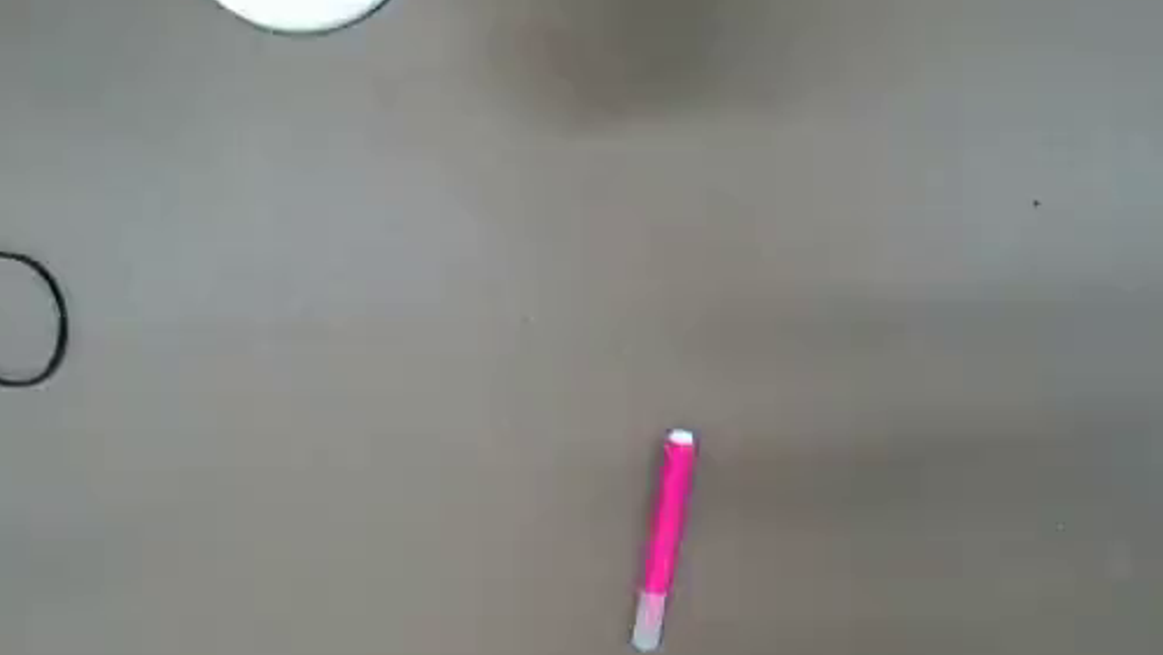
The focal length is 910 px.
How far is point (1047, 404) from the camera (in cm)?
53.1
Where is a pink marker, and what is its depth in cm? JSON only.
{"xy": [679, 451], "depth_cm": 52.0}
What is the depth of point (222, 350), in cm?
52.0
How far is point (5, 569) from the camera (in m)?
0.54
